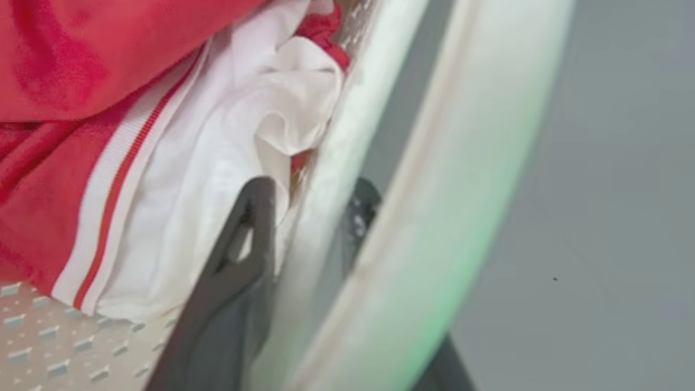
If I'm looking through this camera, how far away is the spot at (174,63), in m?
Approx. 0.171m

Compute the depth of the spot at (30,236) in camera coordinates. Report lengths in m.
Approx. 0.183m

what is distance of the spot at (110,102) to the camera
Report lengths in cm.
Approx. 16.9cm

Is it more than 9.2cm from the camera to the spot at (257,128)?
Yep

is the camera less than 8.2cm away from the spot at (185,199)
Nope

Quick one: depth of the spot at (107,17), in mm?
Approx. 166mm

